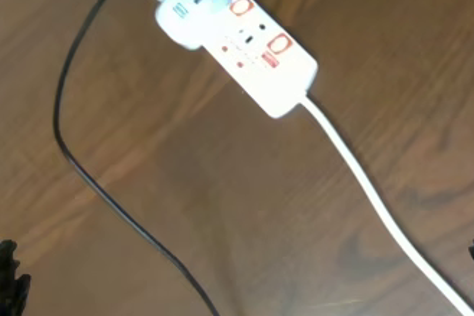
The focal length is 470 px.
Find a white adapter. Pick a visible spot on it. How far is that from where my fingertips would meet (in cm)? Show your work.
Where the fingertips would meet: at (230, 270), depth: about 9.5 cm
White adapter: at (218, 20), depth: about 44.4 cm
Ahead = object depth - fingertip depth = 44.4 - 9.5 = 34.9 cm
Right of the fingertips: about -1.3 cm
Down from the fingertips: about -10.8 cm
Total distance = sqrt(ahead^2 + right^2 + down^2) = sqrt(34.9^2 + (-1.3)^2 + (-10.8)^2) = 36.6 cm
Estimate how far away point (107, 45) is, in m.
0.506
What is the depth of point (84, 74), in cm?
50.8
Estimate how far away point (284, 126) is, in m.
0.438
